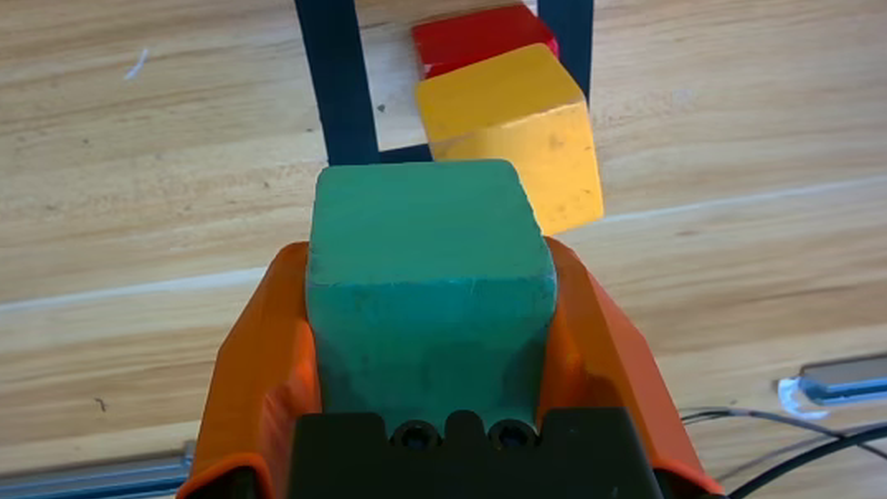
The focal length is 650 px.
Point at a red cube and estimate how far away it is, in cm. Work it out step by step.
Location: (483, 38)
Edges: (417, 50), (547, 29)
Size in the image = √((547 - 417)² + (50 - 29)²) = 132 px
Real size ≈ 4.1 cm
Depth = focal length × real size / size in the image = 650 × 4.1 / 132 = 20.2 cm
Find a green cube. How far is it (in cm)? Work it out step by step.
Location: (425, 288)
Edges: (306, 300), (557, 292)
Size in the image = √((557 - 306)² + (300 - 292)²) = 251 px
Real size ≈ 4.2 cm
Depth = focal length × real size / size in the image = 650 × 4.2 / 251 = 10.9 cm
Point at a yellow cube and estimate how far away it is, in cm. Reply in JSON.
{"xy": [509, 136], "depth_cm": 16.3}
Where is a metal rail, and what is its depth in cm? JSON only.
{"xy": [37, 484], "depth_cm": 34.5}
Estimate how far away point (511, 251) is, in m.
0.111
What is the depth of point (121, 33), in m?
0.222
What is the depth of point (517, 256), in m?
0.111
